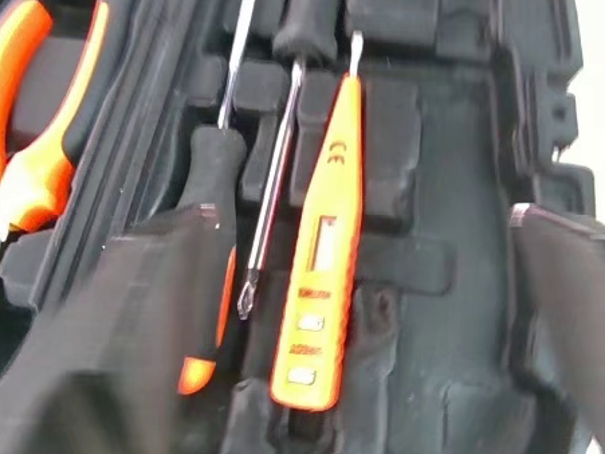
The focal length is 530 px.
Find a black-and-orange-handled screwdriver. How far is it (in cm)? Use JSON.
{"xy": [310, 353], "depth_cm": 14.3}
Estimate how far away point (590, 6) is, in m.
0.23
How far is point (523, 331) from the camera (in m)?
0.16
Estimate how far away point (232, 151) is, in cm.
17.4
